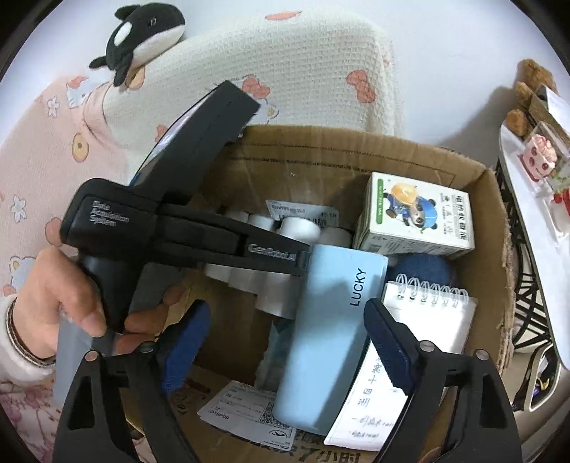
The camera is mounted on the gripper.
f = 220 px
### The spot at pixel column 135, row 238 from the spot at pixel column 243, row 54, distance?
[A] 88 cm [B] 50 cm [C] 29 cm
[C]

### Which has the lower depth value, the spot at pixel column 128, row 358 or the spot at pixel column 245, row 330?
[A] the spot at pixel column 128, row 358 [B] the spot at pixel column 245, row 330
[A]

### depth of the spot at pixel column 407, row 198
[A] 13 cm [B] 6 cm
[A]

